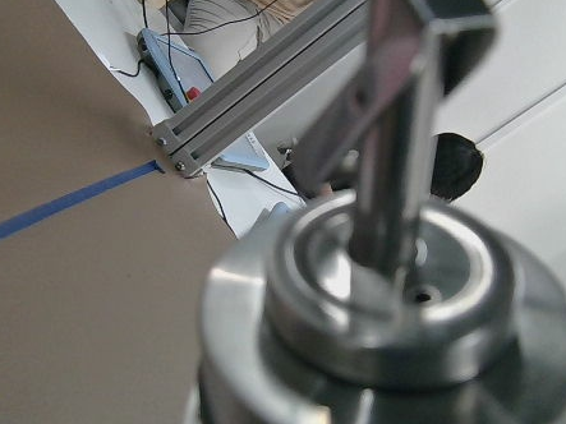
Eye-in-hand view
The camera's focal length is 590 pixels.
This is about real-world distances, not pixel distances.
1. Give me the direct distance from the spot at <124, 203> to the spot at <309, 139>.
~0.408 m
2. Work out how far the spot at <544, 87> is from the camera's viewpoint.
~2.347 m
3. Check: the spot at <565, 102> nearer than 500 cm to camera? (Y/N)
Y
